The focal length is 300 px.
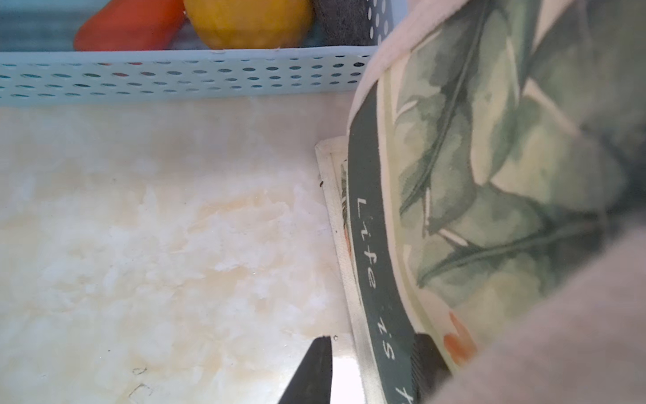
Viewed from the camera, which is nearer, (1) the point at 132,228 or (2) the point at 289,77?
(2) the point at 289,77

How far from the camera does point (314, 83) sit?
0.235 meters

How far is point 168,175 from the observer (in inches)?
9.91

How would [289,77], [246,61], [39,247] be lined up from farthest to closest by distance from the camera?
[39,247]
[289,77]
[246,61]

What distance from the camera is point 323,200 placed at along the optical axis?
0.256 meters

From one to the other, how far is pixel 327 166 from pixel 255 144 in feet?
0.200

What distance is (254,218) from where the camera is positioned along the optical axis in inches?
9.96

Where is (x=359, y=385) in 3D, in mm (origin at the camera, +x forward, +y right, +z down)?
(252, 32, 141)

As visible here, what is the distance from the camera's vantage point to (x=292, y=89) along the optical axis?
0.801ft

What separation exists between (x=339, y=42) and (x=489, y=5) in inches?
6.23

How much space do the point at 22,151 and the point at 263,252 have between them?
0.182m

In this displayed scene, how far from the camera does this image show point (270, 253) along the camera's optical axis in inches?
9.95

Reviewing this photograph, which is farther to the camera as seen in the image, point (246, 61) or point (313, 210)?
point (313, 210)

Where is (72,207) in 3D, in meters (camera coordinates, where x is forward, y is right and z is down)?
(0.249, -0.179, 0.003)

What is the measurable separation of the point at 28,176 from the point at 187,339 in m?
0.157

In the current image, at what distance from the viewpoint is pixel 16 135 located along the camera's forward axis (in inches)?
9.80

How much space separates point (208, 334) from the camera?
0.249 m

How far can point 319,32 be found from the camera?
232 millimetres

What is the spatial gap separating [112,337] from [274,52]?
22.2 cm

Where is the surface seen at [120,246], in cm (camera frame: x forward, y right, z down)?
(24.9, -14.6, 2.9)

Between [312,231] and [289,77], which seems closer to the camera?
[289,77]

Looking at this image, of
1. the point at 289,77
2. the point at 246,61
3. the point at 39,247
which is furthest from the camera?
the point at 39,247

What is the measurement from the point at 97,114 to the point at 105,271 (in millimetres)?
110
